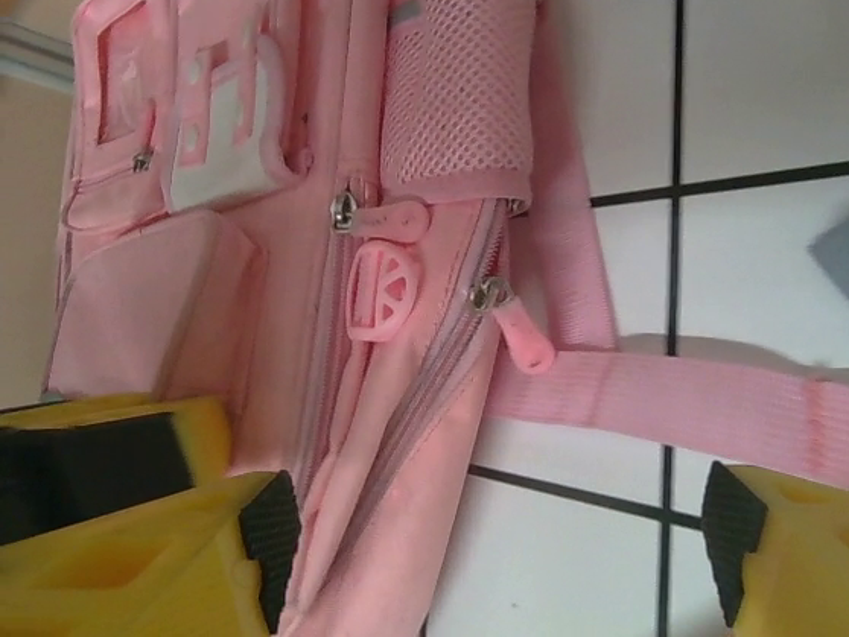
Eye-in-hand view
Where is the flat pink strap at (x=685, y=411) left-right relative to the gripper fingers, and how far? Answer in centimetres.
right: 5.7
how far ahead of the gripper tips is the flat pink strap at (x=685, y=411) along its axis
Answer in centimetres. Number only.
7.5
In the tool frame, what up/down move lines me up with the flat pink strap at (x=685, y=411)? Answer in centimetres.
down: 4.3
